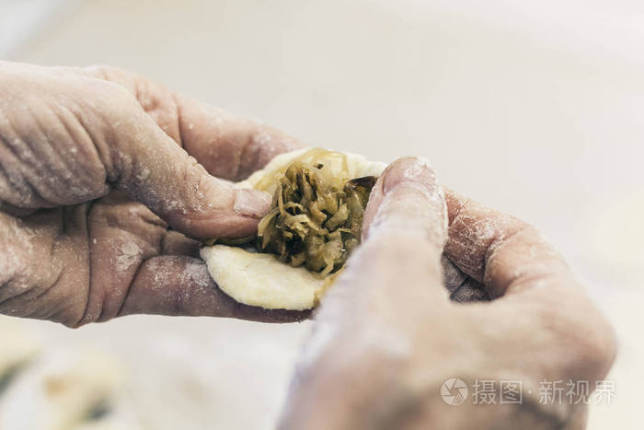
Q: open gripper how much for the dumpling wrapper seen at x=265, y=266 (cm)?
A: 6.5 centimeters or so.
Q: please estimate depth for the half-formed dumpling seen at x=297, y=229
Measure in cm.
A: Maybe 31.5 centimeters.
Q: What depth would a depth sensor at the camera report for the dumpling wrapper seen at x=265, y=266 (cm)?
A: Maybe 32.2 centimeters.
